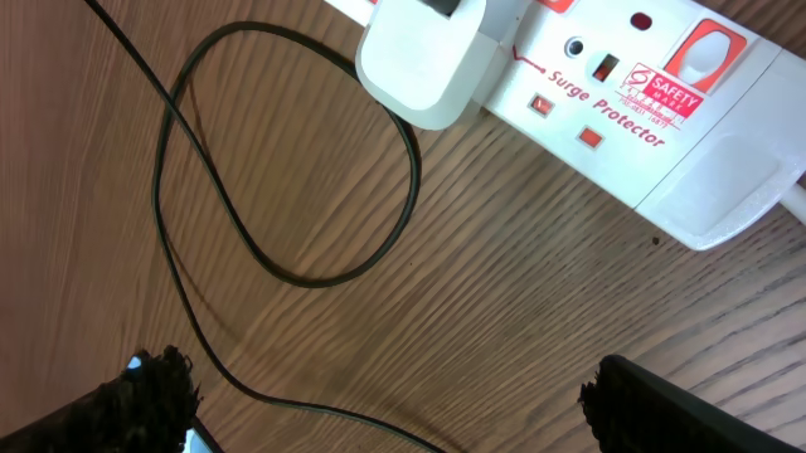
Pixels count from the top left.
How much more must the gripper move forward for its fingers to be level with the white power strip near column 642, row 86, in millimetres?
Roughly 75 mm.
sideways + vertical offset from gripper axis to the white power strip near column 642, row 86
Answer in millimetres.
It's 83 mm to the right and 57 mm up in the gripper's frame.
